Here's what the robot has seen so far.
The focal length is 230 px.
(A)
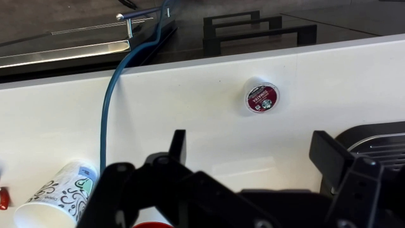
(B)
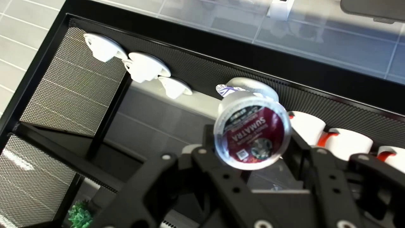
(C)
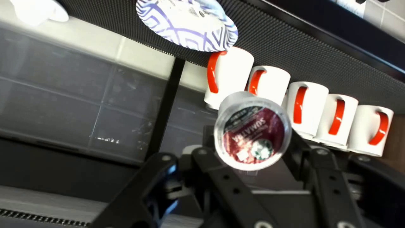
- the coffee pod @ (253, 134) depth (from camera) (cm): 14.3
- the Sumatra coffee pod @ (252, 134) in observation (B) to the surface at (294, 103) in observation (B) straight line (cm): 35.9
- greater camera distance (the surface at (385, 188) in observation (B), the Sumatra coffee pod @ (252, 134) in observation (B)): Sumatra coffee pod @ (252, 134) in observation (B)
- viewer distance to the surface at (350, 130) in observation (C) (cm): 57.1
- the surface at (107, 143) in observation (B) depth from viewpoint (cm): 82.6
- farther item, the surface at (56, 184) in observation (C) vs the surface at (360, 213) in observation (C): surface at (56, 184) in observation (C)
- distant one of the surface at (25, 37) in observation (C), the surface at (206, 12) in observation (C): surface at (25, 37) in observation (C)
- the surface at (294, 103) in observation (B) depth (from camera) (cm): 47.2
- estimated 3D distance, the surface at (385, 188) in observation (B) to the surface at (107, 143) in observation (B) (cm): 84.1
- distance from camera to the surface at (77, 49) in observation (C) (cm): 51.7
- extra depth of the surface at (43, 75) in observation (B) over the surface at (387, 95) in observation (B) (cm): 22.8
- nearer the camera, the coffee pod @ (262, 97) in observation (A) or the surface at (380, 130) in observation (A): coffee pod @ (262, 97) in observation (A)
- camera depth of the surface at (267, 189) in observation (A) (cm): 49.2
